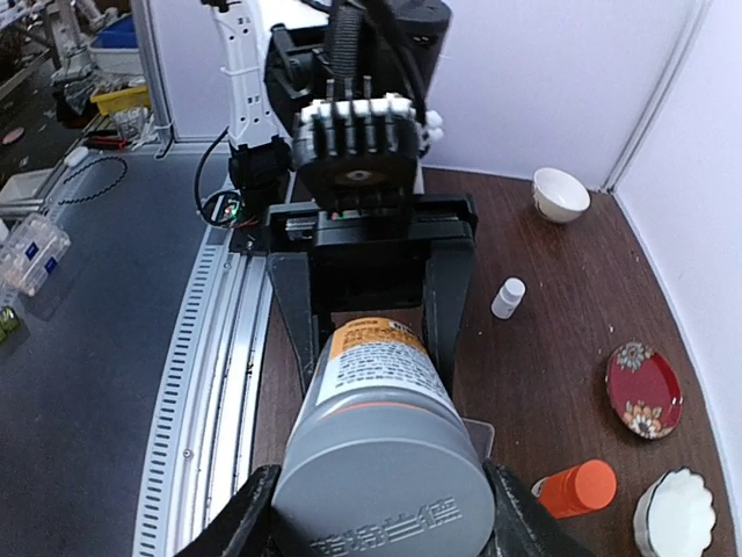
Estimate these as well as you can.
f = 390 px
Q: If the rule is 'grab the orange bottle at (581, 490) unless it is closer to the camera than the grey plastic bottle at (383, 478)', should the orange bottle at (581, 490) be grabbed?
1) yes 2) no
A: 1
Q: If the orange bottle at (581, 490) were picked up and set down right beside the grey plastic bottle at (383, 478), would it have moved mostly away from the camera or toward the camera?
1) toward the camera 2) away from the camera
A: 1
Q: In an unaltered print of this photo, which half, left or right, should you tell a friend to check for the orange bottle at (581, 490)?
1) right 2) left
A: 1
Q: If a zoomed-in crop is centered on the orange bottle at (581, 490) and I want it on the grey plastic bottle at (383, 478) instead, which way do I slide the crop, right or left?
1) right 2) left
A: 2
